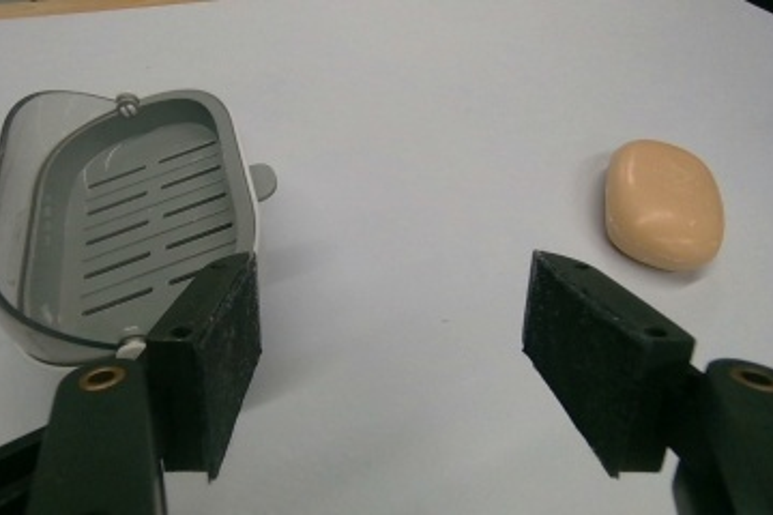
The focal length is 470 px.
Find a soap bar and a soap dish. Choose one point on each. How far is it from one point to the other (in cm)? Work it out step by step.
Soap bar: at (664, 204), depth ≈ 23.1 cm
Soap dish: at (119, 226), depth ≈ 18.2 cm
Gap in the image plane ≈ 24.8 cm
Depth gap = 23.1 - 18.2 = 4.9 cm
Distance = √(gap in the image plane² + depth gap²) = √(24.8² + 4.9²) = 25.3 cm
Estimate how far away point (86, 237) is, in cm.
18.2
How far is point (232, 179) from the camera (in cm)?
16.8
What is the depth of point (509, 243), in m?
0.235
